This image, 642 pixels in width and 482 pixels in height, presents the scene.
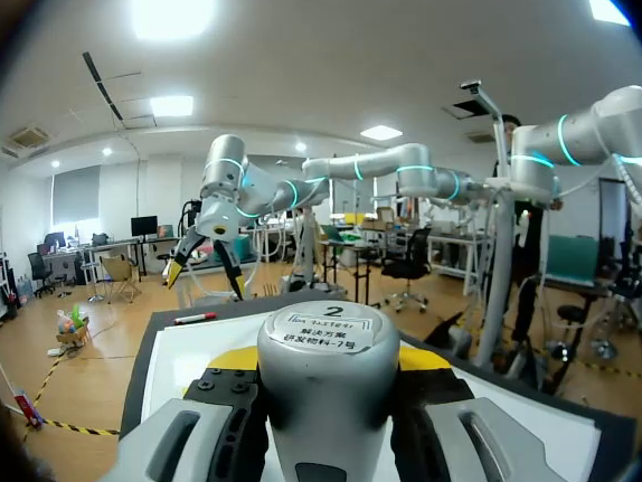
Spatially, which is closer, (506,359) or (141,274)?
(506,359)

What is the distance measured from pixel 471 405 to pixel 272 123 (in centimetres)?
422.1

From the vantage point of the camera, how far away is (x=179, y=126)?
3022mm

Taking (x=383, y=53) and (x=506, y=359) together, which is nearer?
(x=506, y=359)

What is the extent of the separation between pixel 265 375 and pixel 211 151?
0.571m

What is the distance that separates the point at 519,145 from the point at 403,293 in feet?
8.266

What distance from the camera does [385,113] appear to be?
3188 mm

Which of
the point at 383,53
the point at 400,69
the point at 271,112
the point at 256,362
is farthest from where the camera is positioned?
the point at 271,112

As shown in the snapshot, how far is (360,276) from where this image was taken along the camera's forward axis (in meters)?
2.399

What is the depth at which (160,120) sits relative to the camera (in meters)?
2.646

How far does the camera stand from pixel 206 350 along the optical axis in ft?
1.585

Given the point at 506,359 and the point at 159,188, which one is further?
the point at 159,188

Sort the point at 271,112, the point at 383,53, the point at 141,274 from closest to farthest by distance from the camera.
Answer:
the point at 383,53
the point at 271,112
the point at 141,274

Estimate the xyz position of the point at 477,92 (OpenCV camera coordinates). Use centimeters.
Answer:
(57.0, -56.5, 60.9)

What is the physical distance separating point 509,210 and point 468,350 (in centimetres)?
88.8

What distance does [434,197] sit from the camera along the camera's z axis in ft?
2.572

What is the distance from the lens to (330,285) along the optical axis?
2.494 meters

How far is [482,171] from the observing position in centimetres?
372.1

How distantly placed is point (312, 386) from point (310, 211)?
2.458m

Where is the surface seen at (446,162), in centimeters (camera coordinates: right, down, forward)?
(271.5, -173.2, 444.1)

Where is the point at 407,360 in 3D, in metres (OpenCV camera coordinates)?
(0.034, 0.048, 0.081)

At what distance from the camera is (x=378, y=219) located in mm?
4563

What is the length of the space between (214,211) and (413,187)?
600mm
